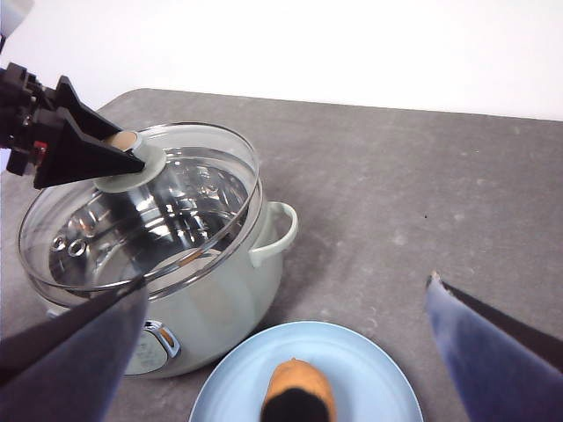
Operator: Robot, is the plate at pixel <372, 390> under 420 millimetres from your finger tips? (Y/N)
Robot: Y.
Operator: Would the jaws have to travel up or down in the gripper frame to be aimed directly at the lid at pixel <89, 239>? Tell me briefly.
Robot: The gripper should go down.
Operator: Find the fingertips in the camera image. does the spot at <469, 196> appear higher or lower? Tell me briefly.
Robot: In the camera image, the spot at <469, 196> appears higher than the fingertips.
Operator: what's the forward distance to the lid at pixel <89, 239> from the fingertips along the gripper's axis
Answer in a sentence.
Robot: In the gripper's forward direction, the gap from the tips to the lid at pixel <89, 239> measures 30.4 centimetres.
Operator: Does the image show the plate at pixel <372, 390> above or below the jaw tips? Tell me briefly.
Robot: The plate at pixel <372, 390> appears below the jaw tips in the image.
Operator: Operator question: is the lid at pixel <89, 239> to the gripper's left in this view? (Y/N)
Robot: Y.
